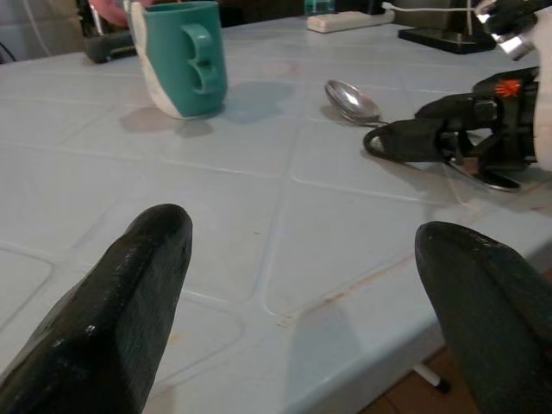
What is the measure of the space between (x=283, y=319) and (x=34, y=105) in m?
0.418

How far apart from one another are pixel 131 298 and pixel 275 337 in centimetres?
9.7

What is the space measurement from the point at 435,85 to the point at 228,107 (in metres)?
0.233

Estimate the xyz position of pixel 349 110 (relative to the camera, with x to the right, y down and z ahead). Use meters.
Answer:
(0.062, -0.083, 0.308)

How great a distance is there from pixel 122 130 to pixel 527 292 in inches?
13.36

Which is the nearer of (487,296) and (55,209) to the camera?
(487,296)

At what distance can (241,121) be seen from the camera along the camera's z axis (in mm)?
331

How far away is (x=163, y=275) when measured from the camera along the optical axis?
78mm

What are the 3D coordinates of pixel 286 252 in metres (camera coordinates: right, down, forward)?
(0.004, 0.025, 0.186)

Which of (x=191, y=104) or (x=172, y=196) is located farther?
(x=191, y=104)

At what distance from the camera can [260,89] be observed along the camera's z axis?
1.325ft

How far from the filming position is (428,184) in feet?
0.757

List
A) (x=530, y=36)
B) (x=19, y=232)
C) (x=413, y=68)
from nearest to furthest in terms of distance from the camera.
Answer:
(x=530, y=36) < (x=19, y=232) < (x=413, y=68)

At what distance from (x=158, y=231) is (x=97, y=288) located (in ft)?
0.070

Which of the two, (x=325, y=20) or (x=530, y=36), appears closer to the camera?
(x=530, y=36)

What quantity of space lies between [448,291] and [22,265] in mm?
210

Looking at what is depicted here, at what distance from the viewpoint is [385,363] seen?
0.477 feet

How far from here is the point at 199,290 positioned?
0.551 ft

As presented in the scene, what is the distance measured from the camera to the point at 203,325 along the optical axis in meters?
0.152

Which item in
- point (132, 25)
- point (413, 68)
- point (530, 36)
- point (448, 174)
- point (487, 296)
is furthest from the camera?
point (413, 68)

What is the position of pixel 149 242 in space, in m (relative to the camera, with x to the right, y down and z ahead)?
(-0.028, 0.008, 0.074)

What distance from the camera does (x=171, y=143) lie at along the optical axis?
29.9 centimetres

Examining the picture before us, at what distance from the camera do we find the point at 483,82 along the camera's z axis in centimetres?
21.5
